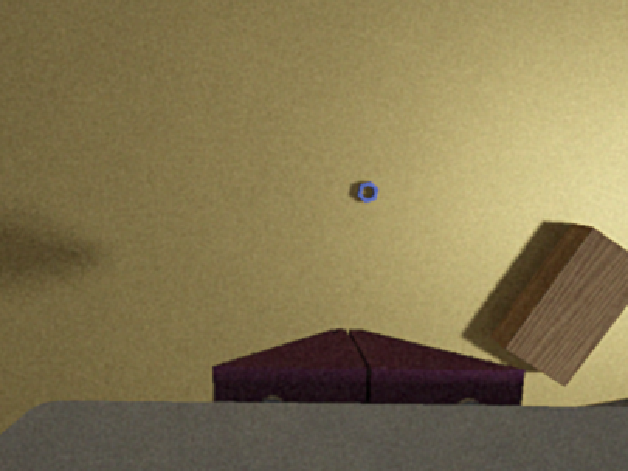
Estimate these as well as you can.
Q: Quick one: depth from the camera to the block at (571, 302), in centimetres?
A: 25.8
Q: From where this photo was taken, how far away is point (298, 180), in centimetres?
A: 26.6
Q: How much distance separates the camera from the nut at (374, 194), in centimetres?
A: 26.3
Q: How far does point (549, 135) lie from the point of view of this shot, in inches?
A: 10.5
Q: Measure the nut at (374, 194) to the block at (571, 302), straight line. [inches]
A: 4.5
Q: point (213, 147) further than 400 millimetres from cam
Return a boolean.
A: false
